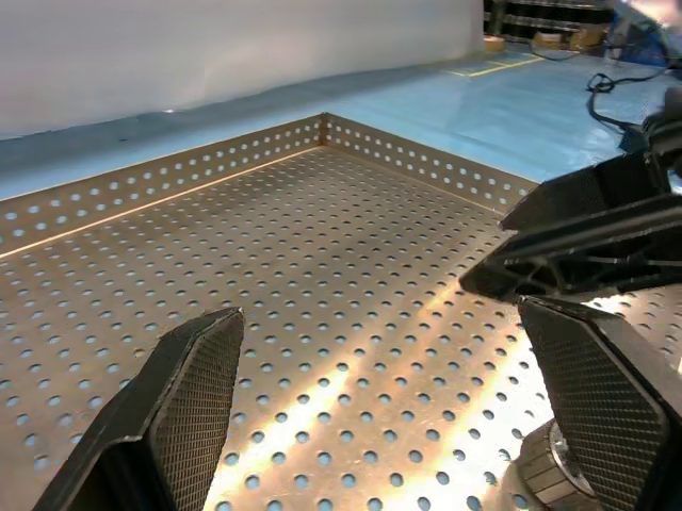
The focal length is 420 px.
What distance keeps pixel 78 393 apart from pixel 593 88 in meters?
0.978

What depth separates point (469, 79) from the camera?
2.747ft

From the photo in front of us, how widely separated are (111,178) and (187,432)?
1.147 feet

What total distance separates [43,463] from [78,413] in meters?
0.026

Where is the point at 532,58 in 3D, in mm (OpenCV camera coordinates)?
(506, -541, 1111)

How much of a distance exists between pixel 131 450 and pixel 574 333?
0.259 ft

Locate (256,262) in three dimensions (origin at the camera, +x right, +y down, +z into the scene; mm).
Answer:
(-65, 3, 312)

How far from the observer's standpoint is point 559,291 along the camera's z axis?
0.159 m

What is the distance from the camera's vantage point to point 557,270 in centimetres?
14.8

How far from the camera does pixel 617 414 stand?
68 mm

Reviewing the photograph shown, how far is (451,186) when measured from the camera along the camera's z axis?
42.4 cm

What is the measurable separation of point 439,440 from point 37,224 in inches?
13.01

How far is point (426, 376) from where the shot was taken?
0.233 meters

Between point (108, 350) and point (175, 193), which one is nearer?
point (108, 350)

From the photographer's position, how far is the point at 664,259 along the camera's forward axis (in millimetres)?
132

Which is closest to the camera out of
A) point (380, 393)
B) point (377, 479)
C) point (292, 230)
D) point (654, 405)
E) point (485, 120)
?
point (654, 405)

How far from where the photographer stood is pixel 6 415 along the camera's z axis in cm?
20.4

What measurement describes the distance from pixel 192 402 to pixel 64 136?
0.563 m

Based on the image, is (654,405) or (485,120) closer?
(654,405)

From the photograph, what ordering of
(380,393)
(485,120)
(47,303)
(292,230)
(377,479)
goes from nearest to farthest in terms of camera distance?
(377,479) < (380,393) < (47,303) < (292,230) < (485,120)

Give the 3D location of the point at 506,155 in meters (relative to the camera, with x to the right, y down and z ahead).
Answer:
(0.192, -0.121, 0.491)

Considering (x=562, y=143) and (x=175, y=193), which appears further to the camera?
(x=562, y=143)

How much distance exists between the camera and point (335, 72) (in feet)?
2.775
